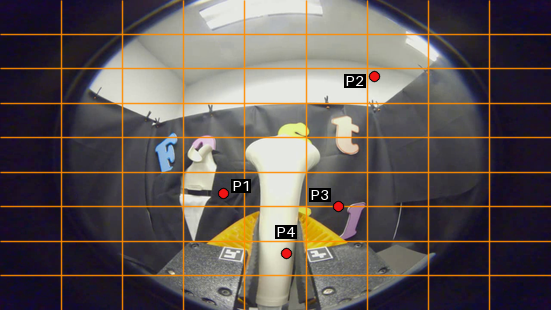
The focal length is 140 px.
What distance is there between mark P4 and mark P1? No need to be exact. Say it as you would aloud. twenty-two centimetres
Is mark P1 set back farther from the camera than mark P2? no
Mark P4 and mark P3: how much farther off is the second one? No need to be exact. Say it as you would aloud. fifty-seven centimetres
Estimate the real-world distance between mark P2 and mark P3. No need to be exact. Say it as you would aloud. one hundred thirty-three centimetres
